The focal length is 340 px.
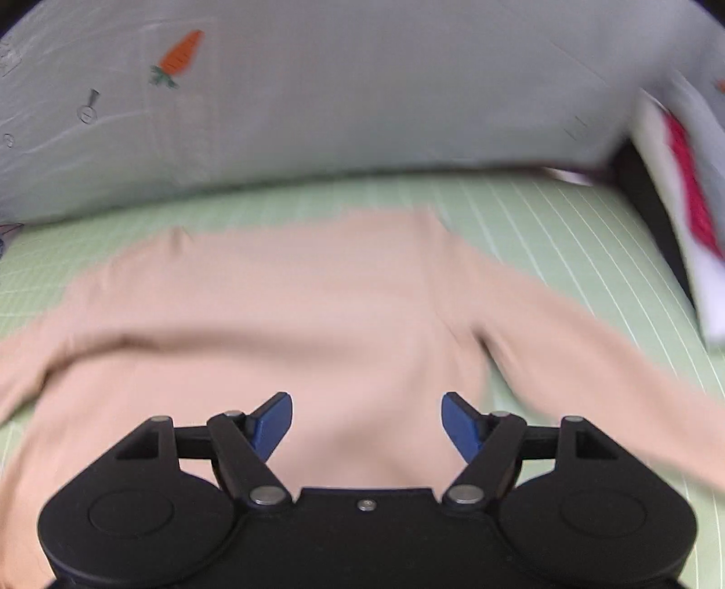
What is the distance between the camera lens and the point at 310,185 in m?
0.407

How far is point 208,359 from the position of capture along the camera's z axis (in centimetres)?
23.3

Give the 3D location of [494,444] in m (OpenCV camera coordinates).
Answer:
(0.031, 0.032, 0.074)

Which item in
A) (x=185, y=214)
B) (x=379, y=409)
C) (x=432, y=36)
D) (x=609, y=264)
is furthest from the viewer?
(x=185, y=214)

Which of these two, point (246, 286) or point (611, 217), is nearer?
point (246, 286)

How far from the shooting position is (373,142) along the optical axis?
0.359 meters

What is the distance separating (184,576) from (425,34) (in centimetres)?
37.5

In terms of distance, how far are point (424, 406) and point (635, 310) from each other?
25.2cm

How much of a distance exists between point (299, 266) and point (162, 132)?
23.3 cm

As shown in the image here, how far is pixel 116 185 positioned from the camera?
1.139 feet

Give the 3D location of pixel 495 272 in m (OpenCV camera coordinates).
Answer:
(0.120, -0.040, 0.300)

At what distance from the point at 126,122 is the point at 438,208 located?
1.252 feet

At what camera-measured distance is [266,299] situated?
275 millimetres

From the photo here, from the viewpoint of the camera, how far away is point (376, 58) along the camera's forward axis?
0.847 ft

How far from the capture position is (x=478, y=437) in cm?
9.4

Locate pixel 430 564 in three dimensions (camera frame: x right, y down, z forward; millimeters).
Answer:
(9, 37, 40)

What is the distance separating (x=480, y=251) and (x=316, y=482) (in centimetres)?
25.7

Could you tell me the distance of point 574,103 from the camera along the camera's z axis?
304 mm

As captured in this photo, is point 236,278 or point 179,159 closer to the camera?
point 236,278

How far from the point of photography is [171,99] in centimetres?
25.6

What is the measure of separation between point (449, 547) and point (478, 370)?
0.198m

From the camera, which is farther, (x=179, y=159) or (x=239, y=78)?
(x=179, y=159)

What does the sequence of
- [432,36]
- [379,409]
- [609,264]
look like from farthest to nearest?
[609,264]
[432,36]
[379,409]
